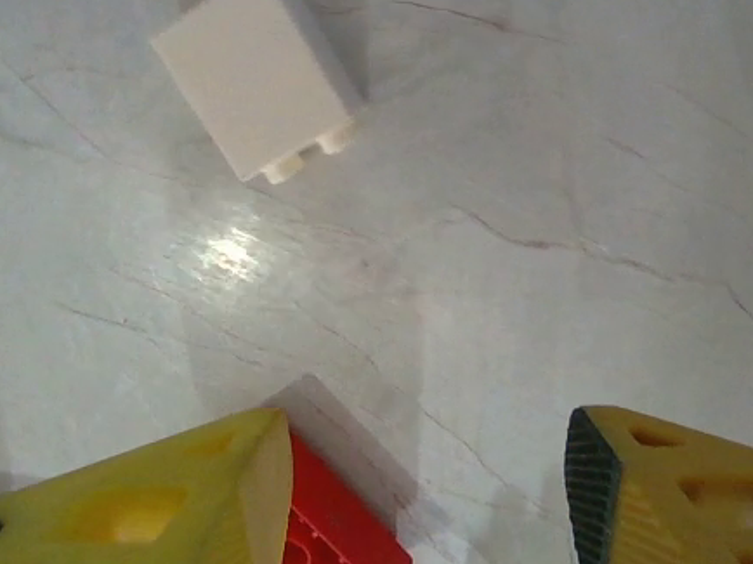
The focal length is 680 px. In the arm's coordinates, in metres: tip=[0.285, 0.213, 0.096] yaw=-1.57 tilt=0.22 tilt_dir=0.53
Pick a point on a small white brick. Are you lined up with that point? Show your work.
Small white brick: at (252, 73)
Going straight down, the gripper lands at: (463, 239)
Error right in the image ≈ -0.046 m
Error up in the image ≈ 0.044 m
Image right, in the arm's axes = (cos(yaw), sin(yaw)) = (cos(-1.57), sin(-1.57)) = (0.001, -1.000)
Image up, in the arm's axes = (-sin(yaw), cos(yaw)) = (1.000, 0.001)
Move = error right × image right + error up × image up = -0.046 × (0.001, -1.000) + 0.044 × (1.000, 0.001) = (0.044, 0.046) m
Target = tip + move = (0.285, 0.213) + (0.044, 0.046) = (0.329, 0.259) m
Distance to move = √(0.044² + 0.046²) = 0.064 m
Lined up (within 0.02 m)? 0.064 ≥ 0.02, so no
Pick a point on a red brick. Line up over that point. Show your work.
Red brick: at (330, 544)
Going straight down, the gripper lands at: (463, 239)
Error right in the image ≈ -0.035 m
Error up in the image ≈ -0.080 m
Image right, in the arm's axes = (cos(yaw), sin(yaw)) = (cos(-1.57), sin(-1.57)) = (0.001, -1.000)
Image up, in the arm's axes = (-sin(yaw), cos(yaw)) = (1.000, 0.001)
Move = error right × image right + error up × image up = -0.035 × (0.001, -1.000) + (-0.080) × (1.000, 0.001) = (-0.080, 0.035) m
Target = tip + move = (0.285, 0.213) + (-0.080, 0.035) = (0.205, 0.248) m
Distance to move = √((-0.080)² + 0.035²) = 0.087 m
Lined up before the move (within 0.02 m)? 0.087 ≥ 0.02, so no
